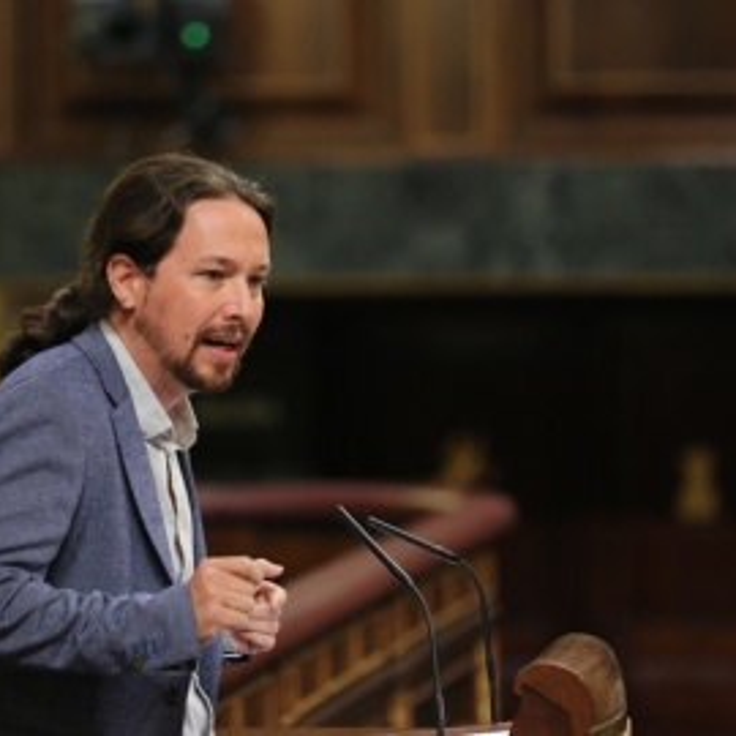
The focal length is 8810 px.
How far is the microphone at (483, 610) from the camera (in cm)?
881.7
